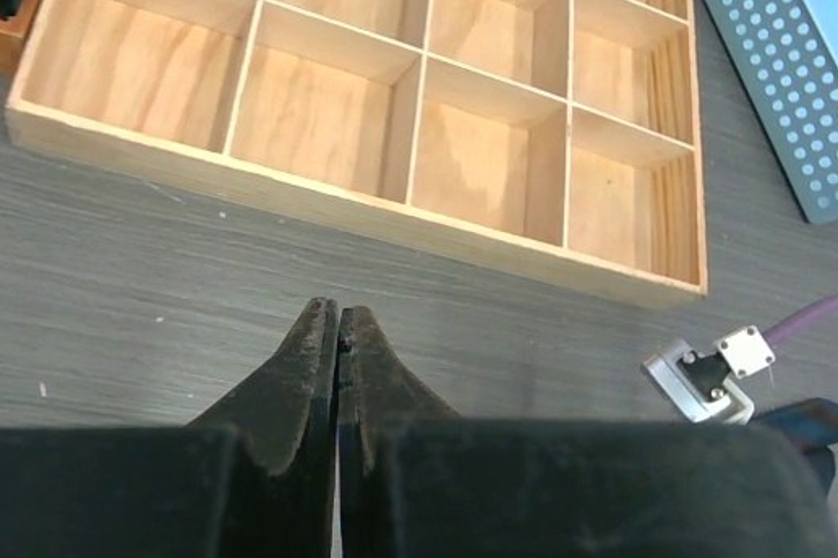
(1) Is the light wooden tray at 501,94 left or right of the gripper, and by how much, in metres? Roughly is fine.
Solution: About 0.11 metres to the right, I think.
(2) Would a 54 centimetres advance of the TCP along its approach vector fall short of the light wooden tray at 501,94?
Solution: nope
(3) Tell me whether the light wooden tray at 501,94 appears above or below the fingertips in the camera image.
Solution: The light wooden tray at 501,94 appears above the fingertips in the camera image.
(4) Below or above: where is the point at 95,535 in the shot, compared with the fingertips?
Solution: In the shot, the point at 95,535 is below the fingertips.
